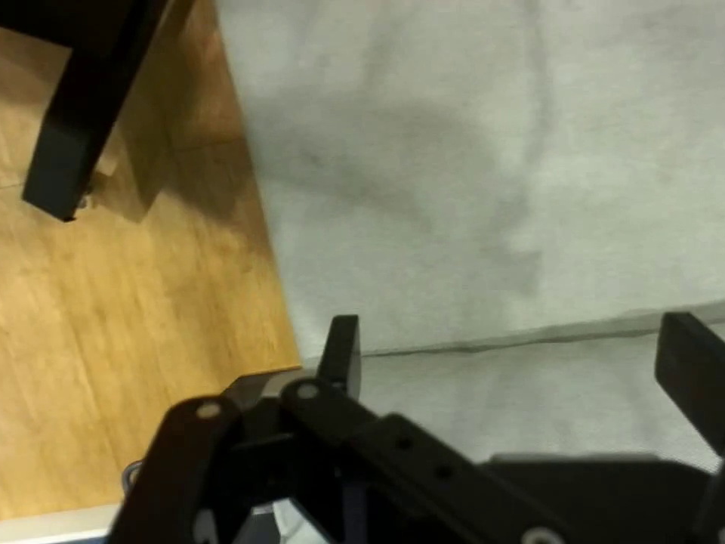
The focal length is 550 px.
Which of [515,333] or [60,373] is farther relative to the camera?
[60,373]

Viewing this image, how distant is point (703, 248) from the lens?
1.609 ft

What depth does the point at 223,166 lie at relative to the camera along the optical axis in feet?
3.315

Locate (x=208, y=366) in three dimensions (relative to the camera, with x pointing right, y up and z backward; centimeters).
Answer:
(-29.4, -18.3, -109.4)

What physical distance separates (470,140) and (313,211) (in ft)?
0.508

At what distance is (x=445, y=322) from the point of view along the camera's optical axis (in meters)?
0.515

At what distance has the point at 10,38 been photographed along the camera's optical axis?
3.258 ft

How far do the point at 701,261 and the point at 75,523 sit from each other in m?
1.202

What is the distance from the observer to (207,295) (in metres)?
1.066

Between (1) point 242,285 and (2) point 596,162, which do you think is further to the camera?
(1) point 242,285

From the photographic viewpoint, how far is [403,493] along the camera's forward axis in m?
0.082

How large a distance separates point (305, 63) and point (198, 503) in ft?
1.507

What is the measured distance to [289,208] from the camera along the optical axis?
20.30 inches

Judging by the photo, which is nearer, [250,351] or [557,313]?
[557,313]

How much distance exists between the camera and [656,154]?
1.566 ft

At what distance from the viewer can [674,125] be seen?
0.474 metres

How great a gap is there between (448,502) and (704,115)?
1.706ft

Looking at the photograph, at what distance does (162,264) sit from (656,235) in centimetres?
85.6

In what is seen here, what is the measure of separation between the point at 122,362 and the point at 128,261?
0.657 ft

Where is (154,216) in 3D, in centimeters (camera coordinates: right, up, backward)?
(-37.6, 10.1, -104.2)

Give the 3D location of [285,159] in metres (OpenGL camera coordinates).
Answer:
(-0.069, 0.102, -0.509)
